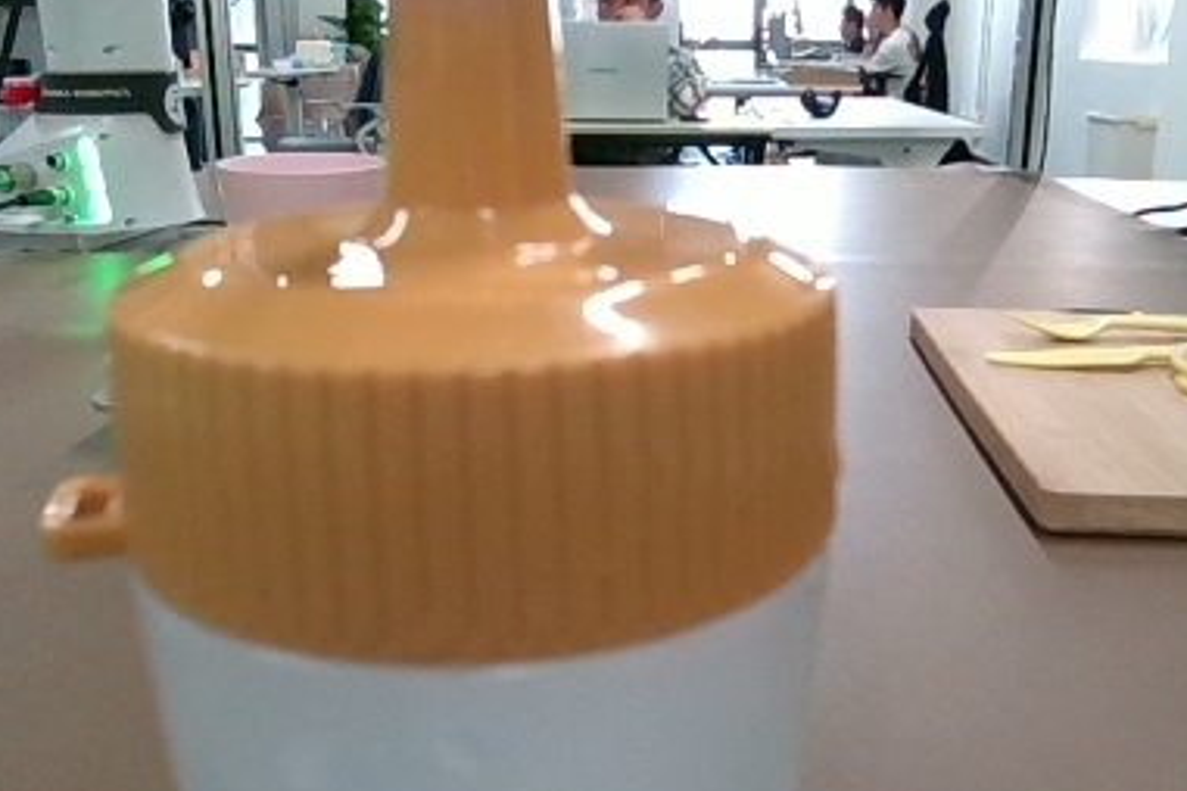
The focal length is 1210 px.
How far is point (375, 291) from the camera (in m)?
0.074
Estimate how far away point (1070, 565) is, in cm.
42.1
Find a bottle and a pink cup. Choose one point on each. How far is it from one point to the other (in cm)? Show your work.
Bottle: at (462, 506), depth ≈ 7.0 cm
Pink cup: at (275, 185), depth ≈ 51.9 cm
Difference in the image plane ≈ 17.4 cm
Depth difference = 51.9 - 7.0 = 44.9 cm
Distance = sqrt(difference in the image plane^2 + depth difference^2) = sqrt(17.4^2 + 44.9^2) = 48.2 cm
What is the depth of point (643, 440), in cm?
7.3
